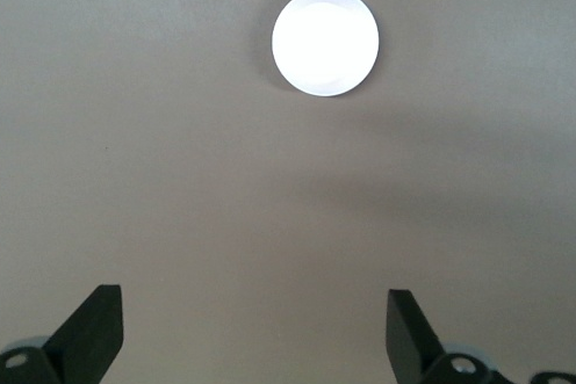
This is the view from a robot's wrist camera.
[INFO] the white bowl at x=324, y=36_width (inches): 5
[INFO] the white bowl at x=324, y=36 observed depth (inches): 21
